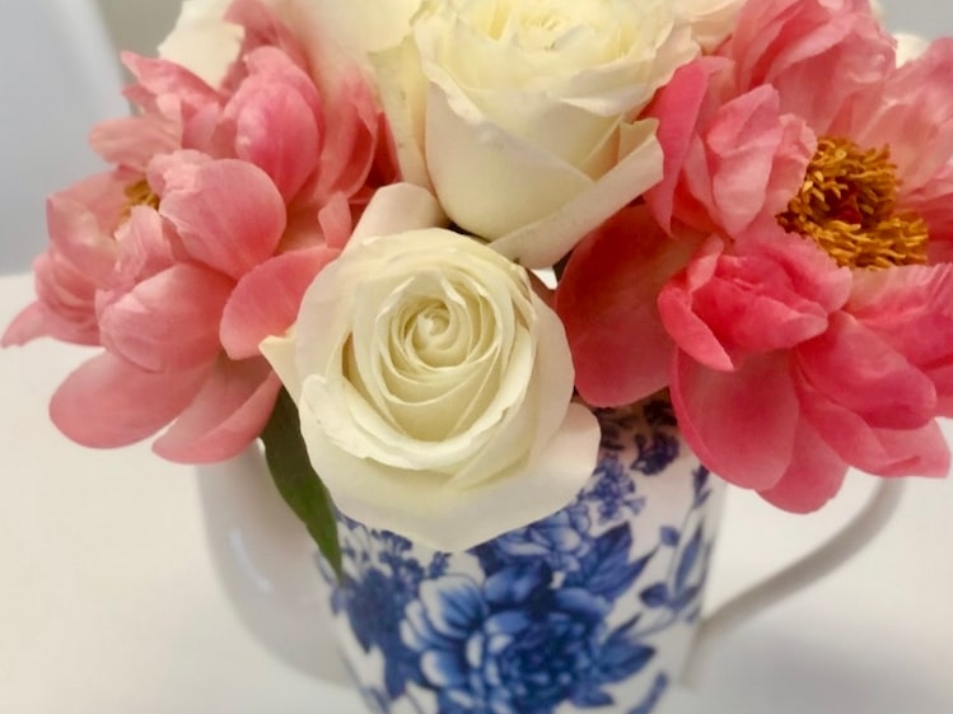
please estimate depth for the mug handle @ column 794, row 574 The camera is 0.487 meters from the mug handle @ column 794, row 574.
What's the depth to the blue and white mug? About 0.448 meters.
Do you think the surface at column 10, row 573 or the surface at column 472, row 173 is closer to the camera? The surface at column 472, row 173, I think.
please estimate depth for the white rose @ column 434, row 383 Estimated at 0.378 meters.
Give me the depth of the surface at column 187, row 229. Somewhere near 0.391 meters.
